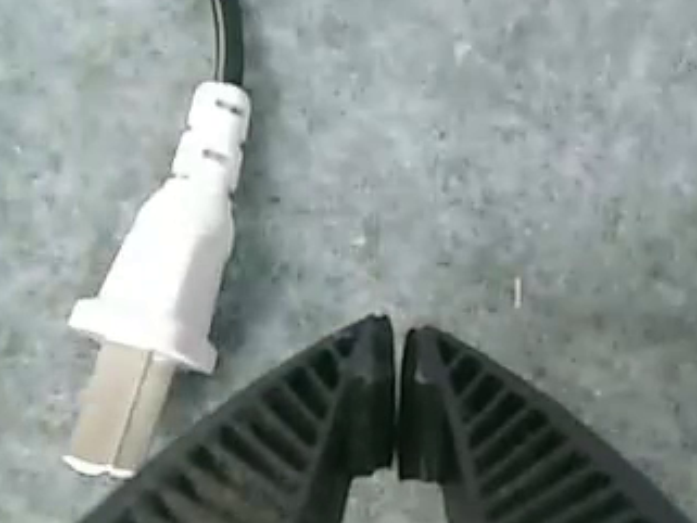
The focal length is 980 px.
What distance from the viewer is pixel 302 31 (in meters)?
0.144

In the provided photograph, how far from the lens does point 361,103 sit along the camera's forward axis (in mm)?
143

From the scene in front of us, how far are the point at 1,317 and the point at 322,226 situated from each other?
0.155ft

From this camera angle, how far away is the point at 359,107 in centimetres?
14.3

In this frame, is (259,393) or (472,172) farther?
(472,172)

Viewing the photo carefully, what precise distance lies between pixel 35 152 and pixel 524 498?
0.295 ft

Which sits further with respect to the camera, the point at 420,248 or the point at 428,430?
the point at 420,248

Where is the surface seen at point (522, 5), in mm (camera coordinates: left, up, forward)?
(-25, 38, 140)

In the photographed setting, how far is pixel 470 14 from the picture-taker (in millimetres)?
141

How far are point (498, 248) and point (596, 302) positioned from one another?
0.052ft

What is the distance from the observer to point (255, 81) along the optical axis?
0.476ft

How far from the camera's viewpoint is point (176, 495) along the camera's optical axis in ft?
0.323

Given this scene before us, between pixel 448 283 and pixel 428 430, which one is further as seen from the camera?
pixel 448 283

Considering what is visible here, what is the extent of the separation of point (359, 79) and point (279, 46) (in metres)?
0.013

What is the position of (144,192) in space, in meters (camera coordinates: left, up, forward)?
(0.029, 0.010, 0.147)

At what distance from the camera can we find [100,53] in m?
0.148

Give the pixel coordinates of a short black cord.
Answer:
[220, 18]

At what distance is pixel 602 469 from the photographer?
9.8 cm
